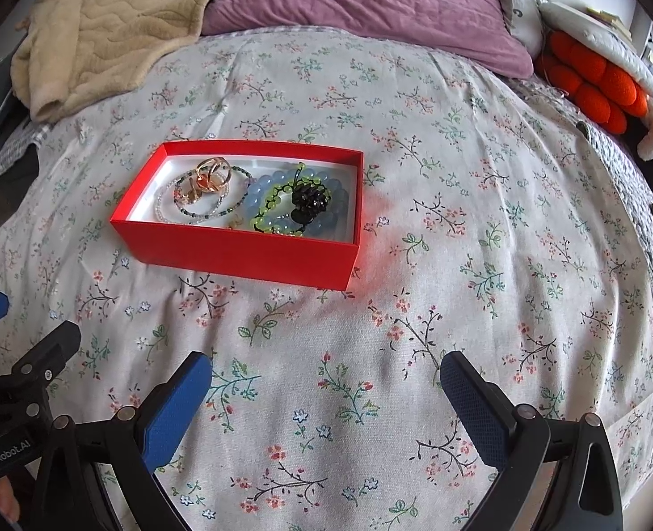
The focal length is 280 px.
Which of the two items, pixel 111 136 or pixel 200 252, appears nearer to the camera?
pixel 200 252

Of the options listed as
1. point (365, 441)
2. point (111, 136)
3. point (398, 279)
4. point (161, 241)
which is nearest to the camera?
point (365, 441)

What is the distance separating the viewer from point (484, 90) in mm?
325

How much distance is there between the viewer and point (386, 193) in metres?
0.245

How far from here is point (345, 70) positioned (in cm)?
32.5

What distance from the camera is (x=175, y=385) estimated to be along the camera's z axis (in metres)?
0.077

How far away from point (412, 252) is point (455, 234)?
0.053 meters

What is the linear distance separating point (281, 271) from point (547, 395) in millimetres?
237

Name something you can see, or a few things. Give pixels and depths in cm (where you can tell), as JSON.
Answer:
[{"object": "beige fleece blanket", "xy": [108, 36]}, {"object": "red open box", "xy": [242, 253], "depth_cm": 17.1}, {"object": "blue bead bracelet", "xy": [327, 219]}, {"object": "orange bobbled cushion", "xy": [596, 81]}, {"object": "black ornament", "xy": [309, 201], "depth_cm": 17.1}, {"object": "green bead bracelet", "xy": [274, 197]}]

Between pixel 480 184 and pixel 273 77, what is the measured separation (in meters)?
0.308

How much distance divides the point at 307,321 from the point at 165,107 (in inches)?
15.77

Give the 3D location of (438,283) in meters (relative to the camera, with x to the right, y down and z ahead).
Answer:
(0.087, 0.014, 0.201)

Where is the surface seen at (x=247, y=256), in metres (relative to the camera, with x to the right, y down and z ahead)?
(-0.051, -0.006, 0.173)

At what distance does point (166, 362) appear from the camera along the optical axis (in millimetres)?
168

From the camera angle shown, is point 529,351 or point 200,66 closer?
point 529,351

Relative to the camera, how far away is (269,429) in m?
0.152

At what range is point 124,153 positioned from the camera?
0.267 meters

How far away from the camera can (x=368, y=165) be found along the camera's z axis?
0.861 feet
